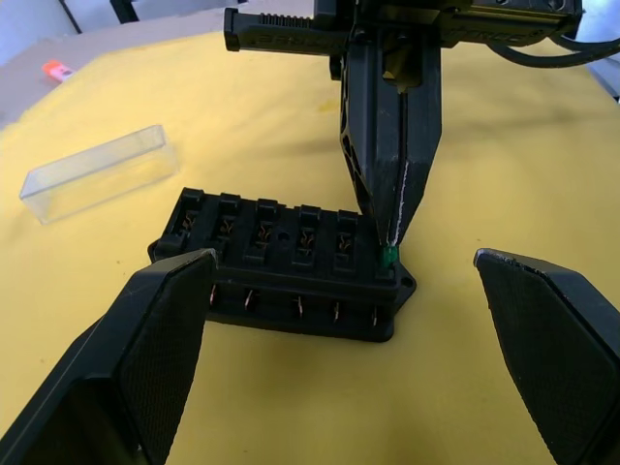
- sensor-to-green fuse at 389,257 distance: 5.2 in.
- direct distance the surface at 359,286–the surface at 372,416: 1.6 in.
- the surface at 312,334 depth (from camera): 5.5 in.
